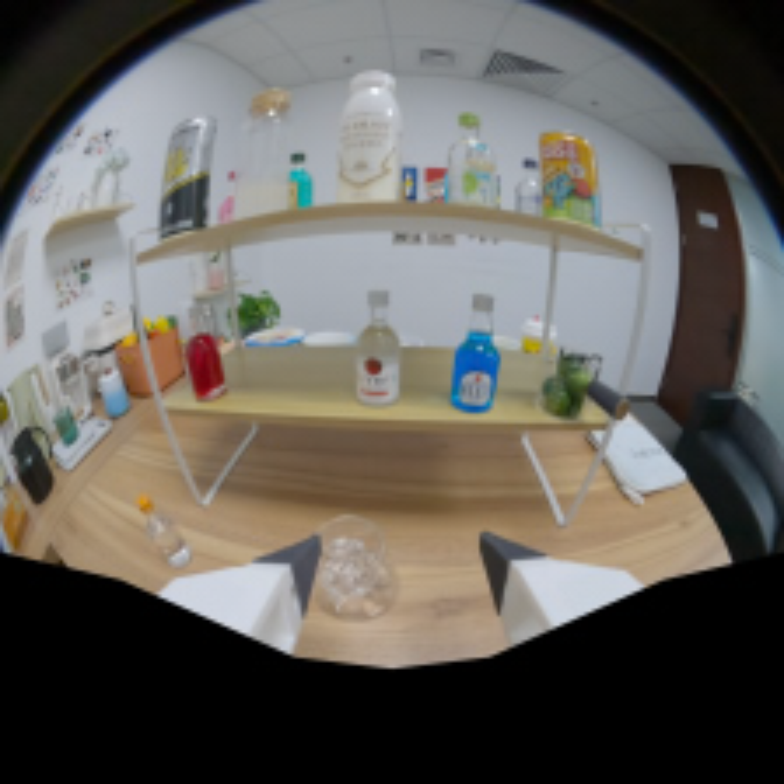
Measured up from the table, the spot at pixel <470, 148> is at 38.7 centimetres.
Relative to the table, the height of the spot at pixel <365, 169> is 36.2 centimetres.
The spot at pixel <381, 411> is 16.1 centimetres above the table.
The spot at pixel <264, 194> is 35.2 centimetres above the table.
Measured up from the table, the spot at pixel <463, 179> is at 35.7 centimetres.
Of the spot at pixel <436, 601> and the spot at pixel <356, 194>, the spot at pixel <436, 601> is lower.
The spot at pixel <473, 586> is 0.0 centimetres above the table.
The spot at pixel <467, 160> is 37.4 centimetres above the table.
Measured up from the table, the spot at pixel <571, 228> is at 32.8 centimetres.
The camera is 29.3 centimetres above the table.
